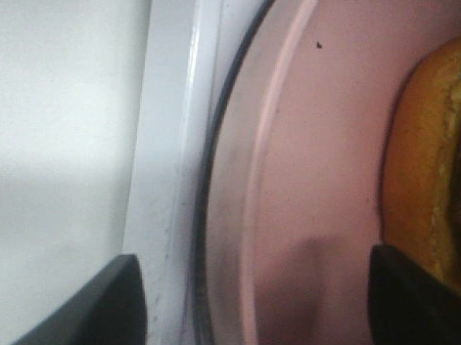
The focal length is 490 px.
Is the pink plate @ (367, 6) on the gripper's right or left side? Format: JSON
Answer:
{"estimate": "right"}
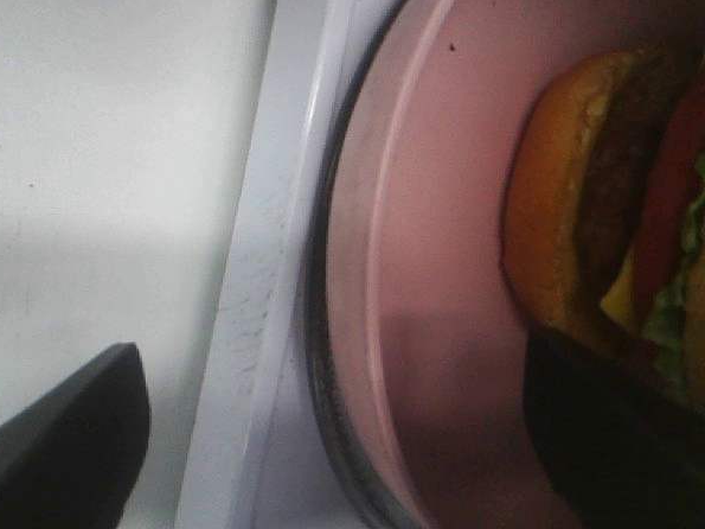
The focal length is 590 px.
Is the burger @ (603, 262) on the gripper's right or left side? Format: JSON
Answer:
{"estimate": "right"}
